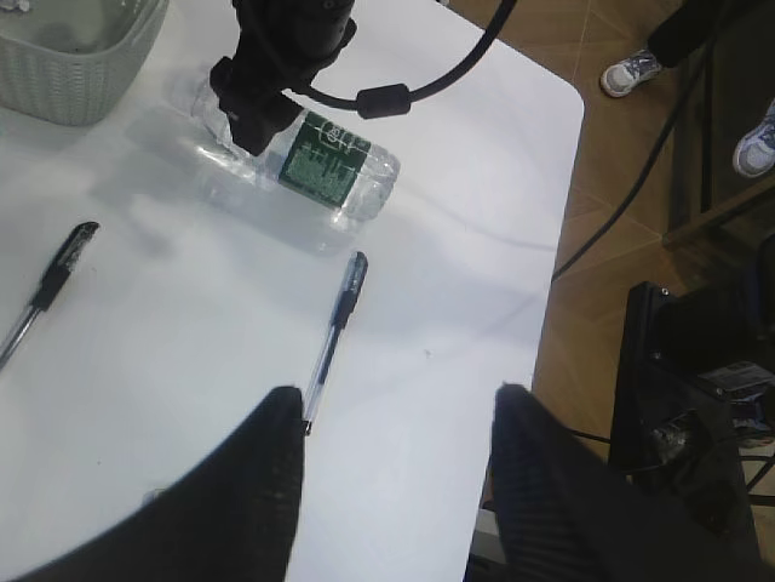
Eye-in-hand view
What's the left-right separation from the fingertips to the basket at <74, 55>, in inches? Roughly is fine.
left by 7 inches
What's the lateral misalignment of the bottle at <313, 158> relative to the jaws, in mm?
left by 62 millimeters
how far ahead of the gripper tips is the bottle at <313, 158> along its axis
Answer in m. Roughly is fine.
0.35 meters
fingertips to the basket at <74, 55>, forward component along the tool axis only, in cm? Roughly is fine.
27 centimeters
